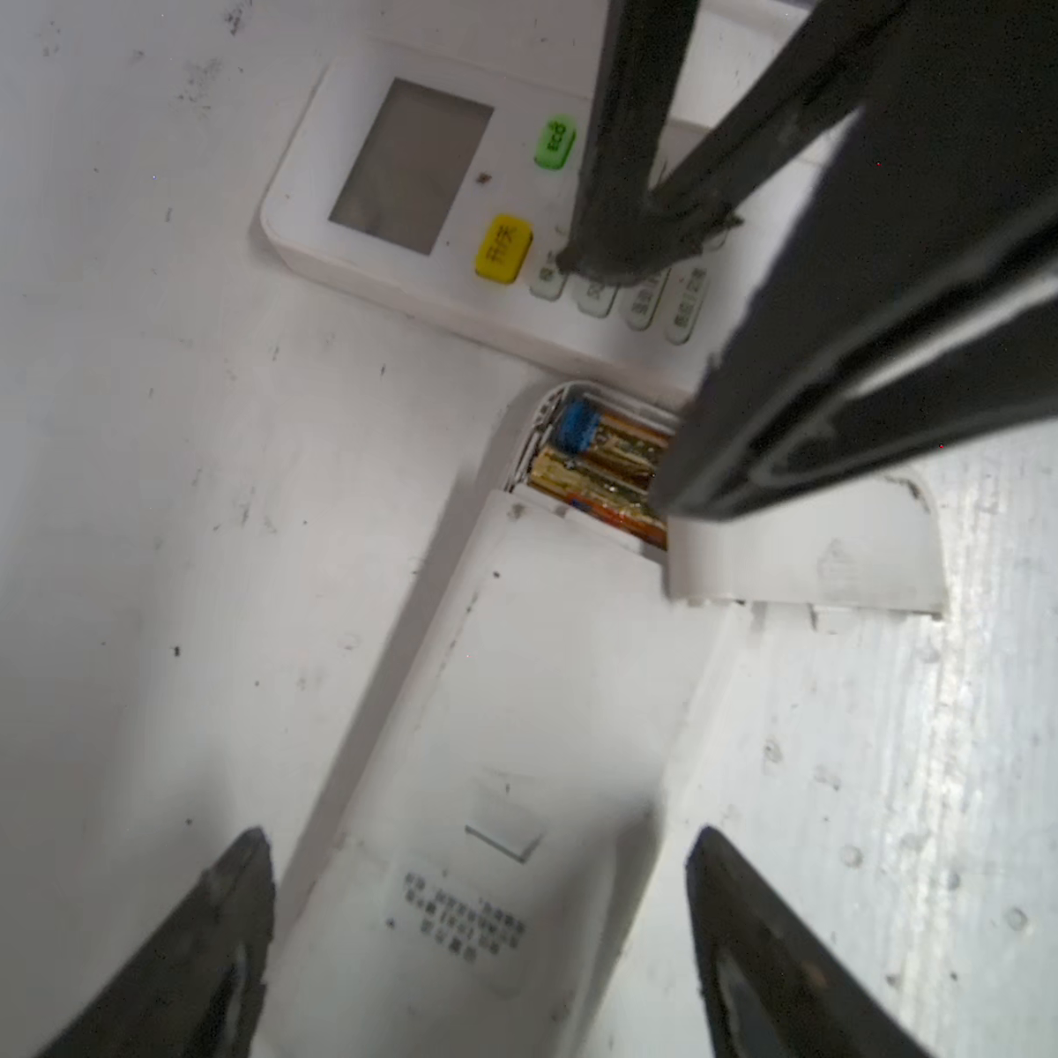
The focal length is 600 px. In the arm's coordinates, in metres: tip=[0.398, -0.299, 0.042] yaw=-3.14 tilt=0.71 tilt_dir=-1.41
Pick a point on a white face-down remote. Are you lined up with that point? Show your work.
White face-down remote: pixel (511, 697)
Spot straight below the gripper: (477, 839)
Gap right in the image ~ 0.007 m
Gap up in the image ~ 0.023 m
Image right, in the arm's axes = (cos(yaw), sin(yaw)) = (cos(-3.14), sin(-3.14)) = (-1.000, -0.002)
Image up, in the arm's axes = (-sin(yaw), cos(yaw)) = (0.002, -1.000)
Move = gap right * image right + gap up * image up = 0.007 * (-1.000, -0.002) + 0.023 * (0.002, -1.000) = (-0.007, -0.023) m
Goal = tip + move = (0.398, -0.299) + (-0.007, -0.023) = (0.391, -0.322) m
Distance to move = sqrt((-0.007)**2 + (-0.023)**2) = 0.024 m
Lined up (within 0.02 m)? 0.024 >= 0.02, so no
